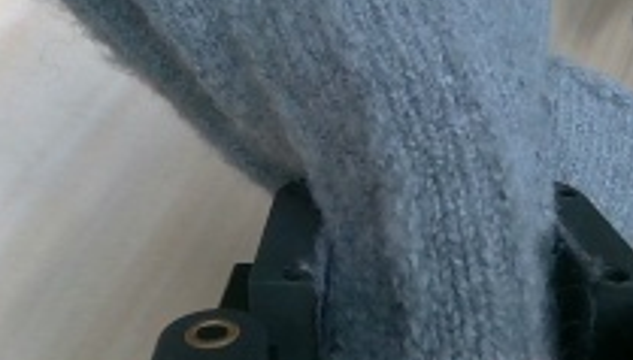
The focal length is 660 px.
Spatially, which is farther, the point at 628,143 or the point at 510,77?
the point at 628,143

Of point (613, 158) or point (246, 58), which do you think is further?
point (613, 158)

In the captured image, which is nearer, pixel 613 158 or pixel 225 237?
pixel 613 158

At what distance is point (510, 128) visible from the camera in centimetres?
8.6

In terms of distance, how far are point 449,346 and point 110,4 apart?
0.231 feet

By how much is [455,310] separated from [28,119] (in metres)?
0.150

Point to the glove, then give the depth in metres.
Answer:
(407, 98), 0.084 metres

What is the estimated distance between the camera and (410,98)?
84mm

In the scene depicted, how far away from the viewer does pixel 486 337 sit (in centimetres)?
7.8

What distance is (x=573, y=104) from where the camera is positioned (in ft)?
0.500

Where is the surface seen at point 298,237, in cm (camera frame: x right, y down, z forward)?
(-0.2, 0.8, 9.0)

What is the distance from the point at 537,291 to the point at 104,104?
14.9 centimetres

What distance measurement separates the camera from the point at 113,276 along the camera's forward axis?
18.0cm

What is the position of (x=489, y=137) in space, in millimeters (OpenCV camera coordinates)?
(22, -5, 84)

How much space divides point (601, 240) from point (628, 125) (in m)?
0.084

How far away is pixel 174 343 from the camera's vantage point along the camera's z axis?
7.2cm

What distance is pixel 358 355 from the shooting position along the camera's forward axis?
0.083 metres

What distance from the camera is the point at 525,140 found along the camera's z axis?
0.089 m
